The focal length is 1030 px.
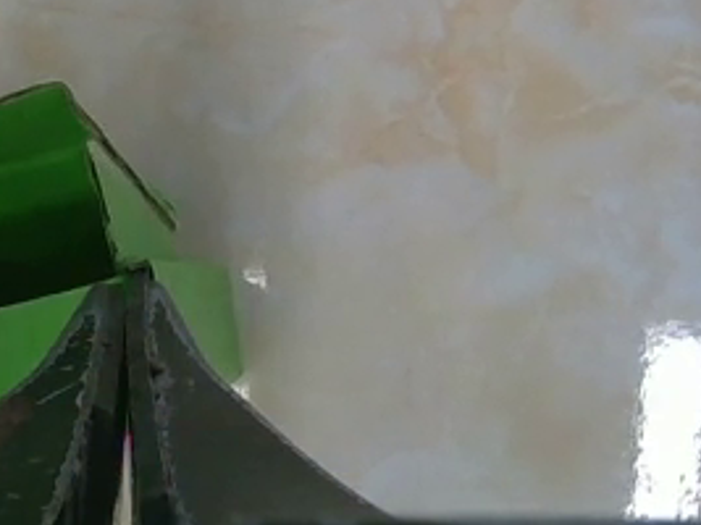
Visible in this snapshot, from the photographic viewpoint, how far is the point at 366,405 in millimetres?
229

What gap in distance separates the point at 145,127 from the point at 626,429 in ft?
0.40

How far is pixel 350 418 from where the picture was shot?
0.750ft

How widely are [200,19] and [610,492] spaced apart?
5.27 inches

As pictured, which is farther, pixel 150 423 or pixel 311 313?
pixel 311 313

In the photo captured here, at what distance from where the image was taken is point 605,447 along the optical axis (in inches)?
8.93

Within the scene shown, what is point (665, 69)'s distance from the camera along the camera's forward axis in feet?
0.76

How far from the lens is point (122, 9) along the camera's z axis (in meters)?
0.24

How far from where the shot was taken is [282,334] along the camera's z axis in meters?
0.23

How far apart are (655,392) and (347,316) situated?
0.208ft

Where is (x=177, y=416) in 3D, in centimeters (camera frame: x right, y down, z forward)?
(-1.6, 1.4, 9.5)

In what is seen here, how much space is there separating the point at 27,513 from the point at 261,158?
6.58 inches

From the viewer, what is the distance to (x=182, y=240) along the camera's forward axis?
23.1 cm

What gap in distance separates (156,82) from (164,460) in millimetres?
163

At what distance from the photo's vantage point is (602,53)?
0.23 meters

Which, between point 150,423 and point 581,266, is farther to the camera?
point 581,266

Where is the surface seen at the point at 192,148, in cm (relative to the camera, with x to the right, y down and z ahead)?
(-3.6, -2.6, 23.3)

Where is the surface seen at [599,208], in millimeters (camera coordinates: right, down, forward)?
(51, -12, 230)

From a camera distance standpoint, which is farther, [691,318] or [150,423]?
[691,318]

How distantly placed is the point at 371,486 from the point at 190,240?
0.07 meters

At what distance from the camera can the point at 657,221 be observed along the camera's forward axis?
0.752ft
